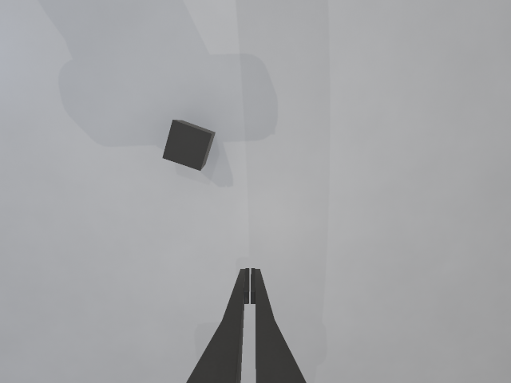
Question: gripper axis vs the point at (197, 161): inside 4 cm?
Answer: no

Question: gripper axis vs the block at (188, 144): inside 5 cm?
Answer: no

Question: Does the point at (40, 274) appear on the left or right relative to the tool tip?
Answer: left

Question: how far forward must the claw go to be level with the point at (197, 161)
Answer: 2.0 in

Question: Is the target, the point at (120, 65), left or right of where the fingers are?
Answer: left

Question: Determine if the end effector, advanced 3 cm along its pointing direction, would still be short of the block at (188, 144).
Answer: yes

